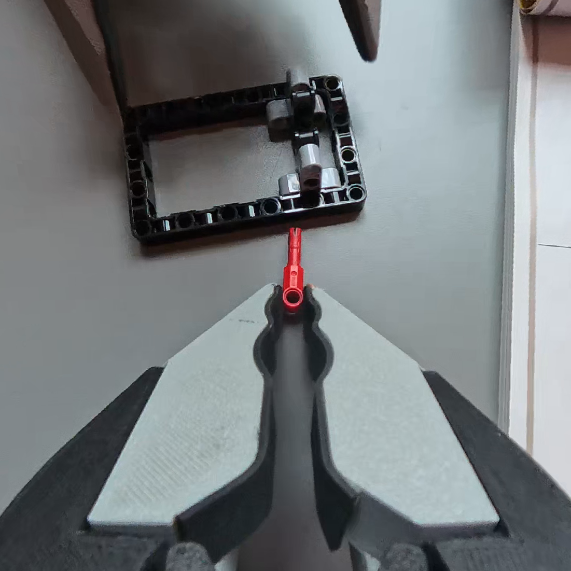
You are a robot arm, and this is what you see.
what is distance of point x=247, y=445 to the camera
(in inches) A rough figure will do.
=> about 3 in
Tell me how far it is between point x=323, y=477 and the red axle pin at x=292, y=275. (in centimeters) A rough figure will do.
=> about 9 cm
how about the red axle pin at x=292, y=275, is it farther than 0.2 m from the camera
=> no
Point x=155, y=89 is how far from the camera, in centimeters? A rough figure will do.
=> about 19 cm
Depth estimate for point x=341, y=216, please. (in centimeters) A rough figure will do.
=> about 16 cm
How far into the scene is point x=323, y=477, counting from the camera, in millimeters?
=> about 71 mm
